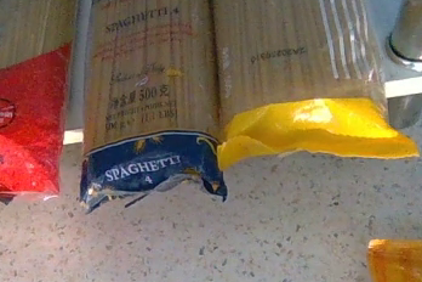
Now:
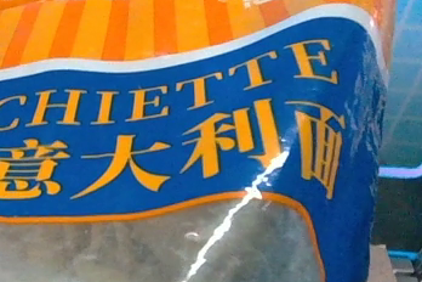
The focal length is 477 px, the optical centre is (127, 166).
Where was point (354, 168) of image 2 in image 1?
moved
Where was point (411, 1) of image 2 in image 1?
out of view
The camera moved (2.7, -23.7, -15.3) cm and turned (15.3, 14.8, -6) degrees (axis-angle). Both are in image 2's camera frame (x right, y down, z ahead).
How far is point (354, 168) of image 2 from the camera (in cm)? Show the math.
Match in image 1: it moved, so can't triangulate
Depth by eye ≈ 8.5 cm
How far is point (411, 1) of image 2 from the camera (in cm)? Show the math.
Match in image 1: out of view, so can't triangulate
Depth by eye ≈ 40.7 cm
